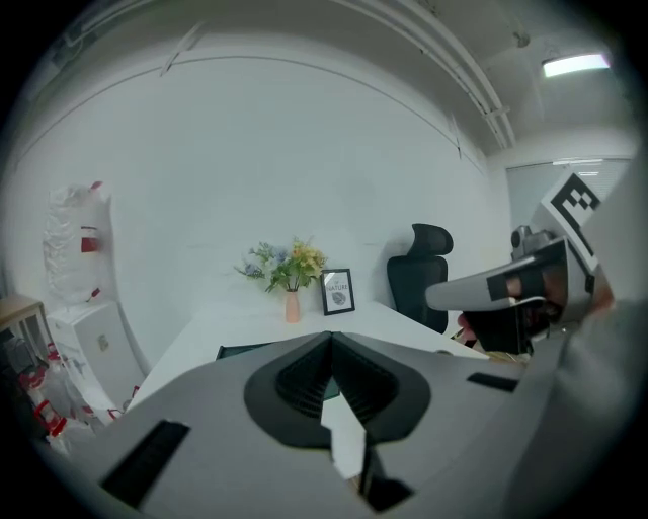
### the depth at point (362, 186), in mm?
approximately 739 millimeters

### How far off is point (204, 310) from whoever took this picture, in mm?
approximately 517 millimeters

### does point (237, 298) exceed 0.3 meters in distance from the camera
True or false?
true

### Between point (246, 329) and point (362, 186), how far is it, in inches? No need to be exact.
approximately 33 inches

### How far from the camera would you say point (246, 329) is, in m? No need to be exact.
approximately 0.49 meters

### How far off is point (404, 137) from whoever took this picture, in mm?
approximately 827 millimeters

